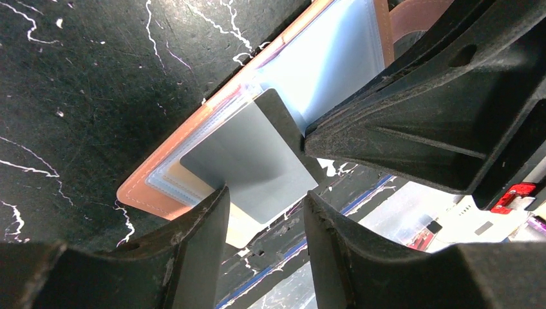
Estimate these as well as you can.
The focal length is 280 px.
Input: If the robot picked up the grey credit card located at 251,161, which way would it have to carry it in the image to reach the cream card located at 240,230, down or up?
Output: down
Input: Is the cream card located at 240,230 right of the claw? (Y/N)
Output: N
